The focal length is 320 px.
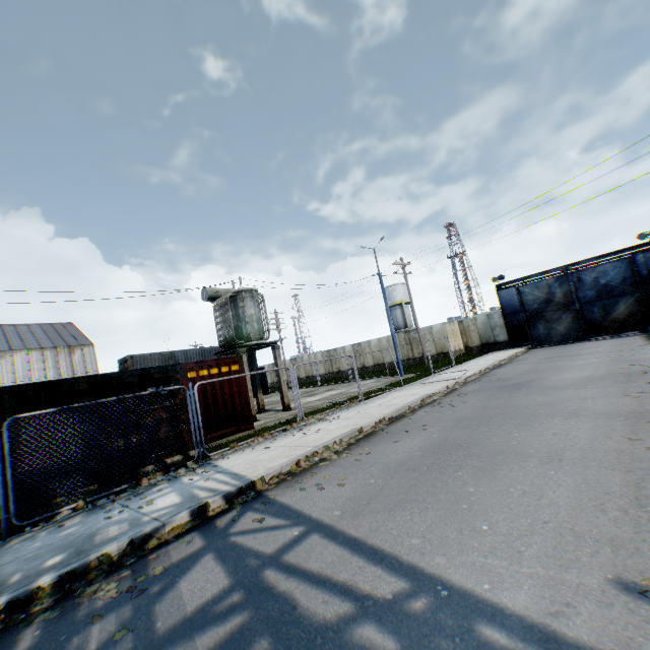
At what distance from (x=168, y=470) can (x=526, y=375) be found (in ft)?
46.1

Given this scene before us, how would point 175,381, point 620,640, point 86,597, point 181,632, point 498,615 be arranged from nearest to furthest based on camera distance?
point 620,640 < point 498,615 < point 181,632 < point 86,597 < point 175,381

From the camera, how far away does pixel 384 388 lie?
58.5 ft

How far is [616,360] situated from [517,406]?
8000mm

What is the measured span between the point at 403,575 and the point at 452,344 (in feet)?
97.8

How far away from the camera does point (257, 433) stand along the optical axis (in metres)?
11.6

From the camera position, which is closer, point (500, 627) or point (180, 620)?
point (500, 627)

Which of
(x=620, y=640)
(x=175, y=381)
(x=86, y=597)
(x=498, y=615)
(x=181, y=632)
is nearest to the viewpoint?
(x=620, y=640)

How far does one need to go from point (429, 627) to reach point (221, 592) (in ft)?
7.26

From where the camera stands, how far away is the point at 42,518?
6277mm

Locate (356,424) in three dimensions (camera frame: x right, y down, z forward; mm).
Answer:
(981, 3037, 9969)

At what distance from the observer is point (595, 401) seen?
7.92m

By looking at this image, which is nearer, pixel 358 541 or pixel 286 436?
pixel 358 541

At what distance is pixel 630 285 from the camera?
24.6 m

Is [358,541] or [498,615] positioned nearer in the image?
[498,615]

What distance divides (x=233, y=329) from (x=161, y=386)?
18.0ft

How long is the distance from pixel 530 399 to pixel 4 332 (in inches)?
2491

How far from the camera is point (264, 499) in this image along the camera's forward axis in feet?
19.5

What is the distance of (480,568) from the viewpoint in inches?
122

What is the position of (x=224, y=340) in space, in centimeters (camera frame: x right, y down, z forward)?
(-505, 79, 1641)

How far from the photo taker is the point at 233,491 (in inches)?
245

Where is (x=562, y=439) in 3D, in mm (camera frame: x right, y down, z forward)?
(4333, 2087, 5938)

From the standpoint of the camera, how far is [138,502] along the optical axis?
6582mm
